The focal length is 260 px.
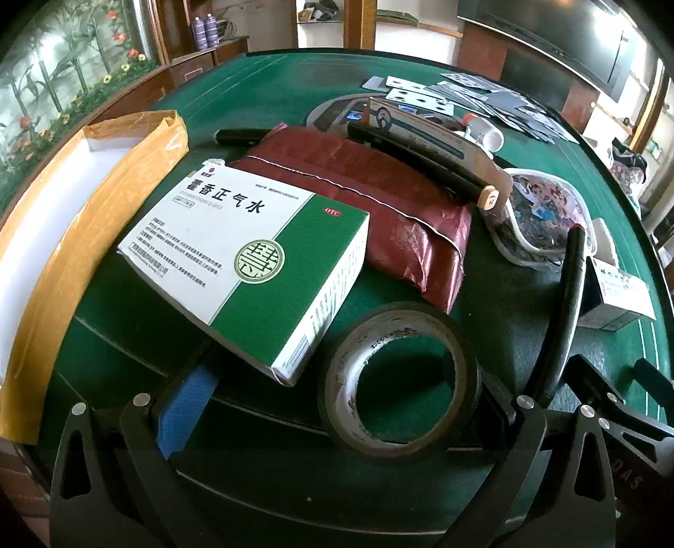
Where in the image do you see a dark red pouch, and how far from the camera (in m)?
[379, 202], 0.132 m

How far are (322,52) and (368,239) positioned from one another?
0.589 meters

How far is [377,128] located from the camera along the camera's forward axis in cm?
18.3

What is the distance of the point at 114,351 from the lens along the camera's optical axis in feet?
0.361

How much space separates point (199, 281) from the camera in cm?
8.4

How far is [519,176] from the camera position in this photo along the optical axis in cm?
14.4

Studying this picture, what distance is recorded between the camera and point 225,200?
105 millimetres

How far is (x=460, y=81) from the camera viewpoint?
14.15 inches

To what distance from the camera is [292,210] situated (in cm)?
10.1

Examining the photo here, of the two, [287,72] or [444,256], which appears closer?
[444,256]

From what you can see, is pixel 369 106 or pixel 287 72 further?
pixel 287 72

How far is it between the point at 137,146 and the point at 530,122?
51.0 cm

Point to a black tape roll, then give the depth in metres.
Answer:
(398,382), 0.109 metres

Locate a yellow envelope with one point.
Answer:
(52, 253)

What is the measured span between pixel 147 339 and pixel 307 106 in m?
0.277

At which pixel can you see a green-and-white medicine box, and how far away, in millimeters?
(247,261), 89 millimeters

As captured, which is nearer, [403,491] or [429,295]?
[403,491]

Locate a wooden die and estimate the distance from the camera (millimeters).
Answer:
(487, 197), 117 millimeters

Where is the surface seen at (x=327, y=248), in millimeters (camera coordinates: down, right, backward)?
(-9, -4, -93)

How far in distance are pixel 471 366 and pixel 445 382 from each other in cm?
3.7

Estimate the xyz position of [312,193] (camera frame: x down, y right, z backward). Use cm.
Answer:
(-3.4, -1.0, -10.6)

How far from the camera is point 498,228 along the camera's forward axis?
0.148 m
